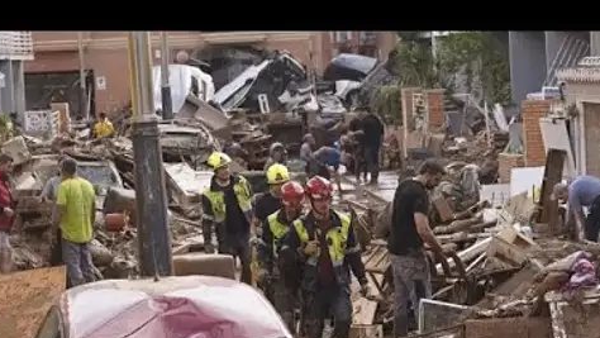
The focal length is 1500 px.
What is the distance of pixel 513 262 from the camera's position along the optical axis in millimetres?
13061

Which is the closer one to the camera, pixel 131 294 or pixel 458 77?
pixel 131 294

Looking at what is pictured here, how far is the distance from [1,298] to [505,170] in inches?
494

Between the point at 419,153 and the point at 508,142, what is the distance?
2646mm

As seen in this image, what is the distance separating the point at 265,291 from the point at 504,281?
6.64ft

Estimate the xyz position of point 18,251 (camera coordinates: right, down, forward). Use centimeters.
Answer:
(-317, 93, 1693)

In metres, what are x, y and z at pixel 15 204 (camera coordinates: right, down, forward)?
(-3.38, 0.42, 17.87)

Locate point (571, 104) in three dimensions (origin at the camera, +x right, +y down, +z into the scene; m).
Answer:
(3.41, -0.81, 18.75)

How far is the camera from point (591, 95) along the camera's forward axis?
58.7 ft

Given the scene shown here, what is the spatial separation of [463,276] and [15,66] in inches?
1289

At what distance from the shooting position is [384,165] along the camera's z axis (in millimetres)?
33755

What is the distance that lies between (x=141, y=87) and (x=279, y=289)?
2.34 meters

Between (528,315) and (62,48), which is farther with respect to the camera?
(62,48)

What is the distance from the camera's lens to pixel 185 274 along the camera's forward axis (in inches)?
492

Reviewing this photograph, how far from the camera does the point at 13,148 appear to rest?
2239cm

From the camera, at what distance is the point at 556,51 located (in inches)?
1286

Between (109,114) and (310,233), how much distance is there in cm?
3804

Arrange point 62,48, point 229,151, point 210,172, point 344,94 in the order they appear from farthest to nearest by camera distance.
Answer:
point 62,48 → point 344,94 → point 229,151 → point 210,172

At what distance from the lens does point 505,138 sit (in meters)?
28.1

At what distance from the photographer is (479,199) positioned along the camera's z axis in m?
19.4

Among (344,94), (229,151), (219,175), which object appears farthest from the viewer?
(344,94)

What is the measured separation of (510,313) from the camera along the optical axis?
986 centimetres
